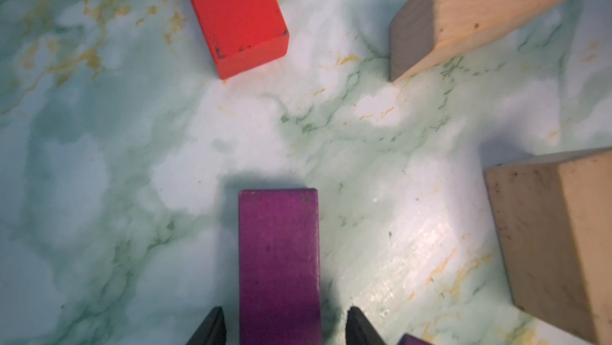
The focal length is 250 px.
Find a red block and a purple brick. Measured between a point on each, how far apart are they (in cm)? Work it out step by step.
Red block: pixel (235, 3), depth ≈ 9.1 cm
Purple brick: pixel (280, 300), depth ≈ 9.0 cm
Offset across the image ≈ 10.1 cm
Depth offset = 9.1 - 9.0 = 0.1 cm
Total distance = sqrt(offset across the image^2 + depth offset^2) = sqrt(10.1^2 + 0.1^2) = 10.1 cm
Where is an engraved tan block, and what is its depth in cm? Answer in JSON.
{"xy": [558, 197], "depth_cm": 8.8}
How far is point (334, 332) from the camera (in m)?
0.104
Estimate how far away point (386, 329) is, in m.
0.106
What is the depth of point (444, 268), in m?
0.109
